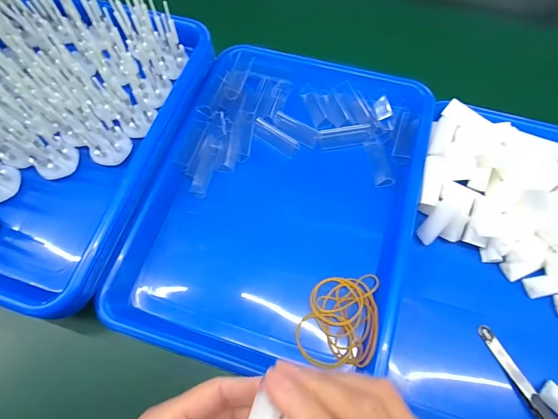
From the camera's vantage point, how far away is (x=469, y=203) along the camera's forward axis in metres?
0.32

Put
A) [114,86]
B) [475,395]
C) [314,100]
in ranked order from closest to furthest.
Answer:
[475,395]
[114,86]
[314,100]

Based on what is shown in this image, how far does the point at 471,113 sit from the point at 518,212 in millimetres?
107

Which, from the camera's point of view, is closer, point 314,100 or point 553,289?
point 553,289

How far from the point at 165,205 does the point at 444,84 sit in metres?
1.21

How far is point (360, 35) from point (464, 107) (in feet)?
3.55

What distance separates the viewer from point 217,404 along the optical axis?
215mm

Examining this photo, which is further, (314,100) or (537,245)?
(314,100)

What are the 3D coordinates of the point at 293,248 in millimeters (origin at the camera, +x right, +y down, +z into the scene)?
(15, 40, 348)

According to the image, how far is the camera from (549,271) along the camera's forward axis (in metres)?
0.31

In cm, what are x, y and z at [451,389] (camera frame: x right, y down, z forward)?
(14.4, 15.1, 28.1)

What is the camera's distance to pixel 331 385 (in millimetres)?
175

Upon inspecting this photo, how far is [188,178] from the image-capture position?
35.2 centimetres

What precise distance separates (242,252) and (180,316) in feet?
0.27

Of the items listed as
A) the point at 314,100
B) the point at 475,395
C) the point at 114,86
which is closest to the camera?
the point at 475,395

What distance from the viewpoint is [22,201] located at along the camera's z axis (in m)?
0.33

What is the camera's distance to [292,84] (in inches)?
15.62

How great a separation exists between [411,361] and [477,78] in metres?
1.18

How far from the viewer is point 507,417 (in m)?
0.28

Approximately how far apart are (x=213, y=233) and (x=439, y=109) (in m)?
0.27

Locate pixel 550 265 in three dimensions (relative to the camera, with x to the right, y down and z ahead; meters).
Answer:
(0.247, 0.052, 0.308)

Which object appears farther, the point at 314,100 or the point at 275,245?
the point at 314,100

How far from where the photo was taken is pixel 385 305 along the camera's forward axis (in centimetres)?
28.7
